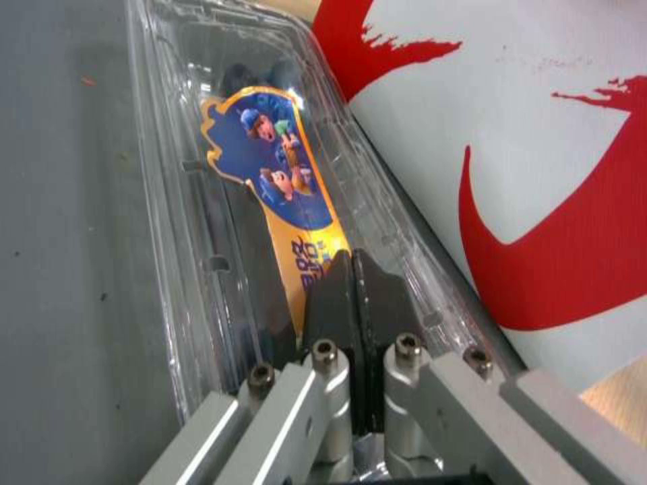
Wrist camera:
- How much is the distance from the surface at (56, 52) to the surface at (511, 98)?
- Approximately 22.8 centimeters
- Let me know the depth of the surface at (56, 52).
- Approximately 14.2 centimeters
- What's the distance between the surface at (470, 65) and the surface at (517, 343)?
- Approximately 13.7 centimeters
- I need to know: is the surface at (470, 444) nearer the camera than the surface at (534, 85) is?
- Yep
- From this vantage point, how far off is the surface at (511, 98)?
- Approximately 18.6 centimeters
